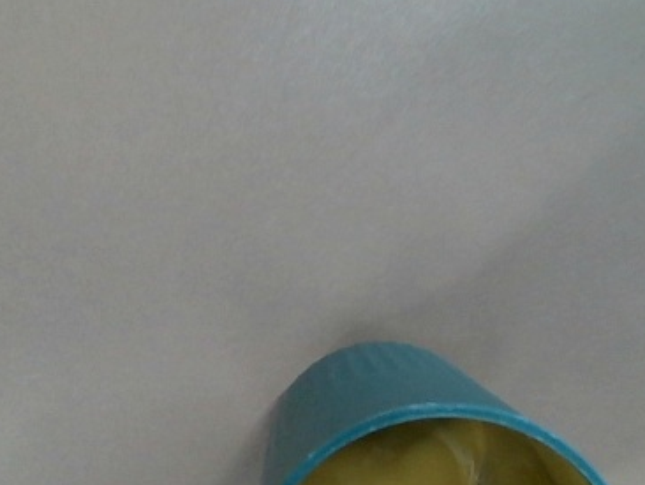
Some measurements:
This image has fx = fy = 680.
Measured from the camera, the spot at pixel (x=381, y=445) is 221 millimetres away.
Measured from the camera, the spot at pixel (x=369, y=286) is 246 millimetres away.
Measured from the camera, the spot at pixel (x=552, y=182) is 246 millimetres away.
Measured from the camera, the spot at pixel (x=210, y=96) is 241 millimetres away.
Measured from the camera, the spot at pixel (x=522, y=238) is 247 millimetres away.
